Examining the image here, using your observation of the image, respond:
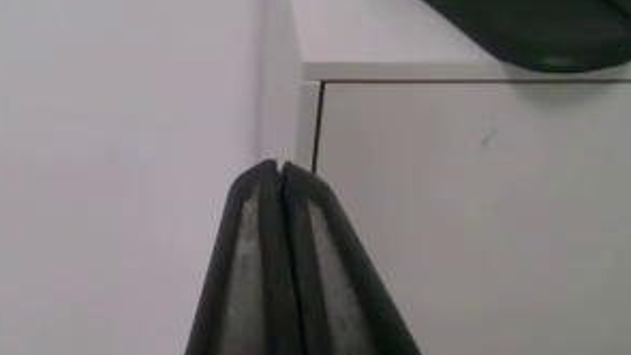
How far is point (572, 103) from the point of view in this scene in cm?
31.9

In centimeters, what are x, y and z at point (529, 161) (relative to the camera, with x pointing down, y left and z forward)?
(-0.7, -9.5, 33.5)

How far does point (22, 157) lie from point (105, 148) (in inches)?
2.94

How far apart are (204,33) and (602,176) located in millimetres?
314

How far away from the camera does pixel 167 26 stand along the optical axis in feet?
1.766

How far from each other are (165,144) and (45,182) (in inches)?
4.65

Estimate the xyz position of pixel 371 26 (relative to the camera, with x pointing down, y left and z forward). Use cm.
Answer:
(-6.5, -2.2, 31.2)

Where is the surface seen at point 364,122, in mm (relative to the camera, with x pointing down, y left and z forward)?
(-23, -19, 306)

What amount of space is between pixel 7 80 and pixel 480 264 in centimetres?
39.4

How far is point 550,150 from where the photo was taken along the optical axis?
33.4 centimetres

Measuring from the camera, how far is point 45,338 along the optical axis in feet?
2.410

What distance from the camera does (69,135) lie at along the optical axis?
584mm

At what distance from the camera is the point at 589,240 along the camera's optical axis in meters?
0.376

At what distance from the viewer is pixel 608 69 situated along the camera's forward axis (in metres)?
0.311

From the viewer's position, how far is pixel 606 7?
32.3 centimetres

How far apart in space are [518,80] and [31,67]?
1.291 feet

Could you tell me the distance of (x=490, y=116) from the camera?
1.034ft
